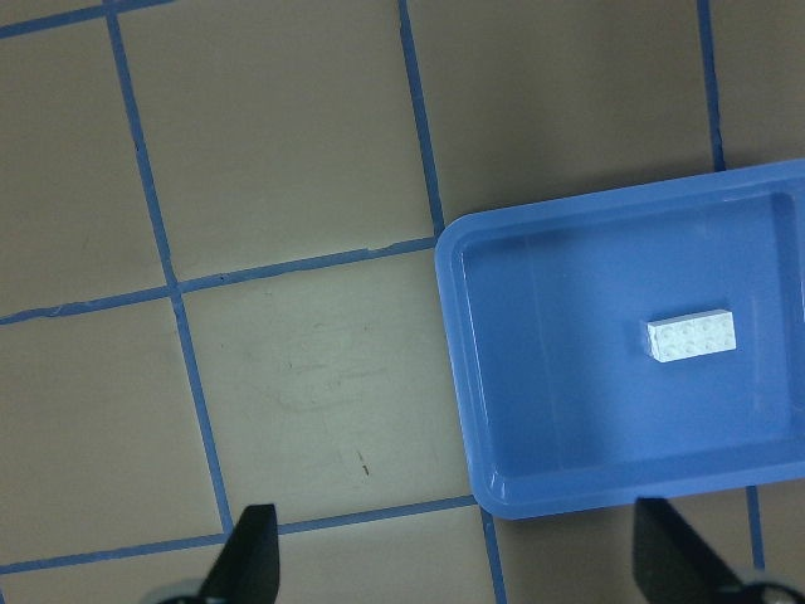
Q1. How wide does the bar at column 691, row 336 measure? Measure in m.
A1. 0.035 m

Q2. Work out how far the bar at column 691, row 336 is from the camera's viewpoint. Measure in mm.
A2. 488 mm

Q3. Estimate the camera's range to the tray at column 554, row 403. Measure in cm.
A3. 52.1 cm

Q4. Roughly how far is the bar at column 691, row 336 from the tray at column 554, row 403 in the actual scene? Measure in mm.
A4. 127 mm

